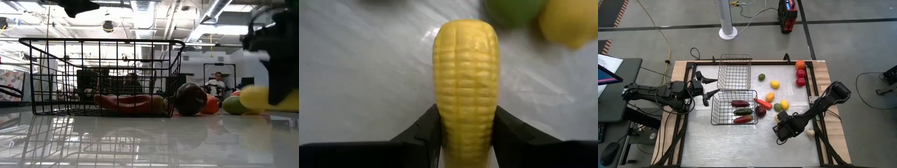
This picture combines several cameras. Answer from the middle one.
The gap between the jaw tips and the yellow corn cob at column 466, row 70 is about 4 centimeters.
